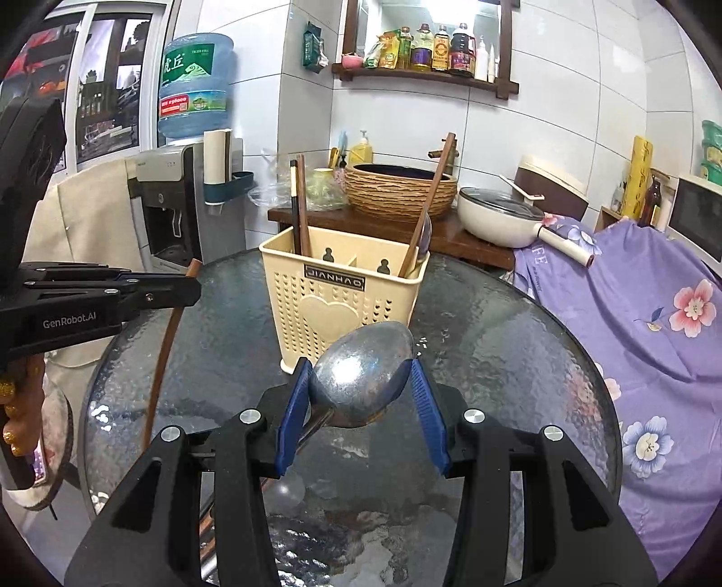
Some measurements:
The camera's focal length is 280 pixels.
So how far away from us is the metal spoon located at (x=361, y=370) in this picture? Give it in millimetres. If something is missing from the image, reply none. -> 112
